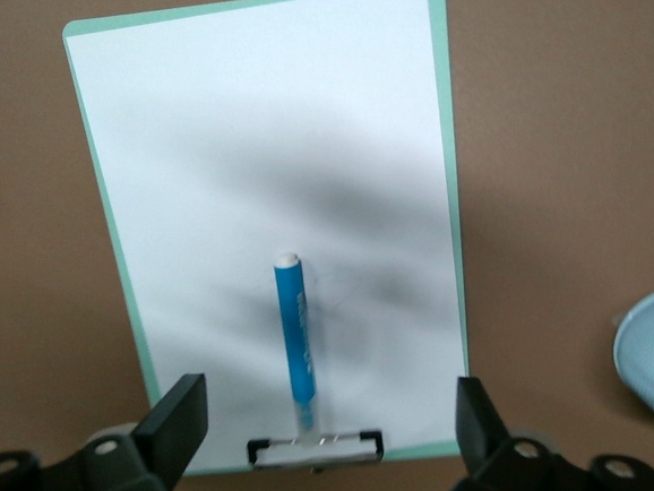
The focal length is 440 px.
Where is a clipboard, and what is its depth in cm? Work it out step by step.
Location: (260, 128)
Endpoints: (116, 255), (458, 213)
Span in the image = √((458 − 116)² + (255 − 213)²) = 345 px
Actual span ≈ 22.2 cm
Depth = focal length × actual span / span in the image = 440 × 22.2 / 345 = 28.3 cm
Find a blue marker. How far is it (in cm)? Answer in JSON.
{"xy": [287, 267], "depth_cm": 26.8}
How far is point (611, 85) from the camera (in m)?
0.256
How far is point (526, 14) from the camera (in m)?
0.248
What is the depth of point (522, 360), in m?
0.295
